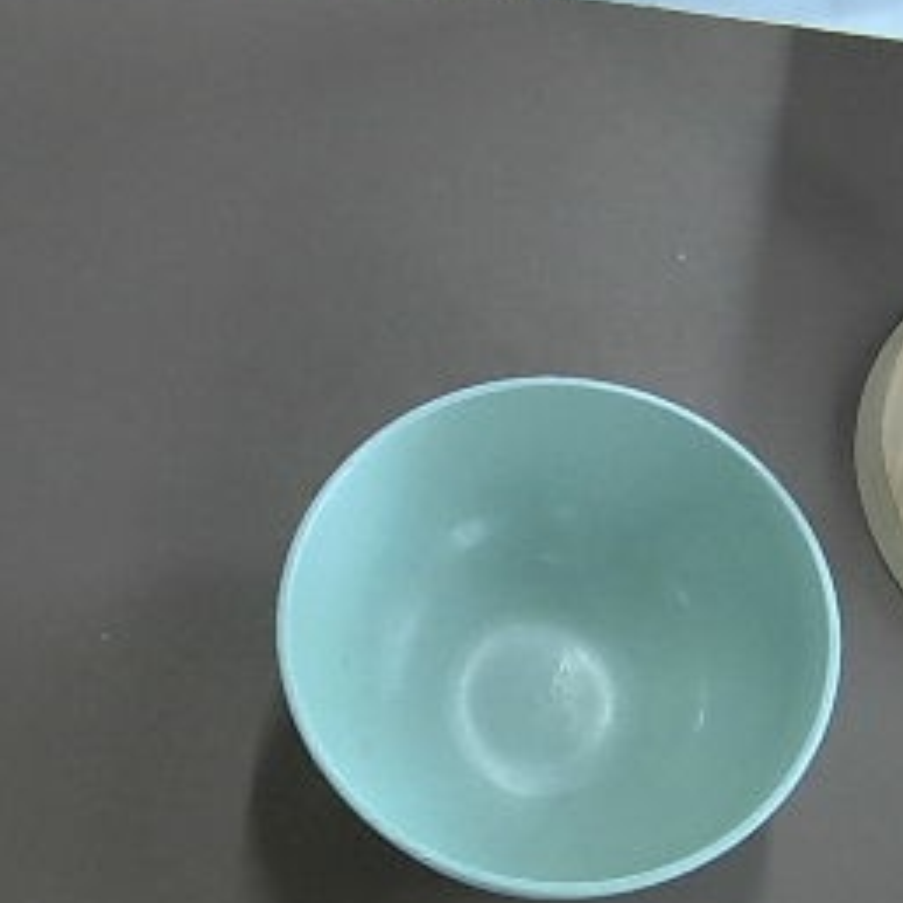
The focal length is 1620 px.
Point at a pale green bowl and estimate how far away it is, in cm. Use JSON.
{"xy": [558, 631], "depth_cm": 43.1}
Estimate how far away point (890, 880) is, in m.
0.42
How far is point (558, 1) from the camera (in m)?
0.53
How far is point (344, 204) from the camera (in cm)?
49.4
